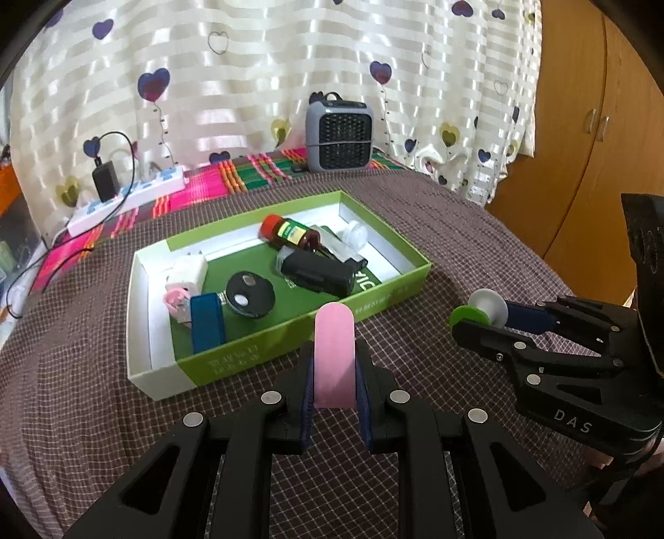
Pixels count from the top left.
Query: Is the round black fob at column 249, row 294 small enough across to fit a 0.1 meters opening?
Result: yes
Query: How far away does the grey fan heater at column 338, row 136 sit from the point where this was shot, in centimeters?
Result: 36.0 centimeters
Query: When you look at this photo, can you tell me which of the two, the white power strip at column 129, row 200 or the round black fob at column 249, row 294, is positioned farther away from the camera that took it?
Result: the white power strip
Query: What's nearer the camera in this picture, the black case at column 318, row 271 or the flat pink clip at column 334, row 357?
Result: the flat pink clip
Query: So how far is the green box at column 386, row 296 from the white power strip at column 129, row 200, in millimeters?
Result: 437 millimeters
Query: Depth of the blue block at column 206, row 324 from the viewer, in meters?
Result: 0.158 meters
